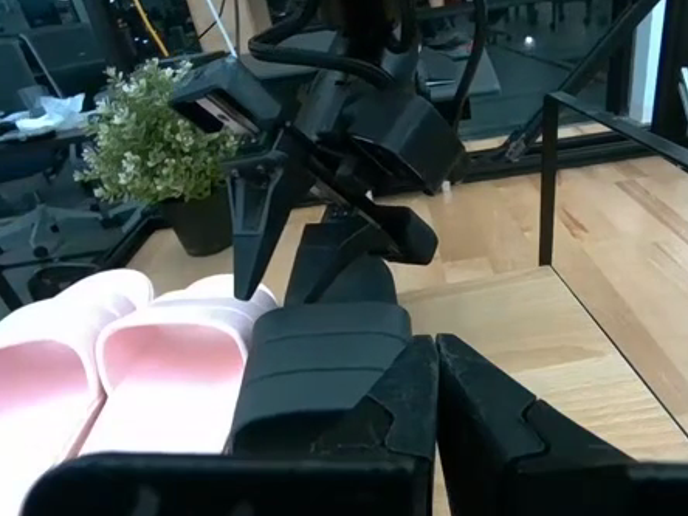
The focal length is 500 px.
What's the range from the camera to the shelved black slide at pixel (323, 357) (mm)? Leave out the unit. 257
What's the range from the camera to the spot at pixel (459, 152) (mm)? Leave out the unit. 284
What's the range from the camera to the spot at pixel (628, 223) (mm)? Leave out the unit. 522
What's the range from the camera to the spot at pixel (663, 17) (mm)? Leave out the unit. 589
